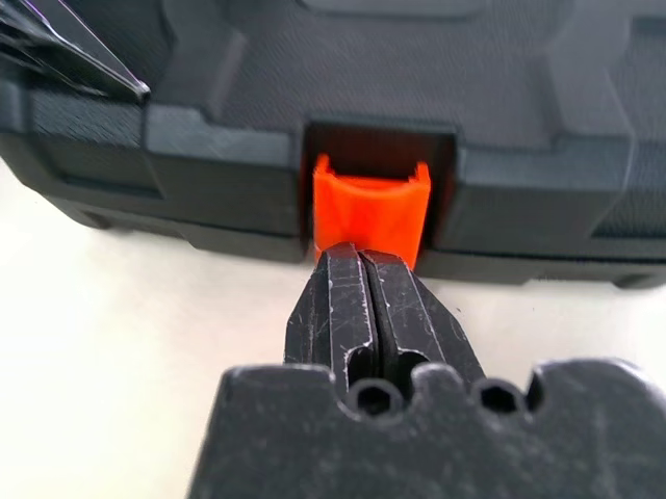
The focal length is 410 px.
line length the surface at <17, 148> to the surface at <421, 295> (millimeters)	112
viewer distance to the surface at <375, 202> (millimeters)	90
estimated depth of the surface at <510, 75> (millimeters)	103
depth reading for the surface at <421, 295> (millimeters)	78
the surface at <121, 104> or the surface at <141, 285> farther away	surface at <141, 285>
the surface at <121, 104> to the surface at <141, 285> dist (millimeters)	65
distance between the surface at <195, 284> and the surface at <375, 202> (millimeters)	80
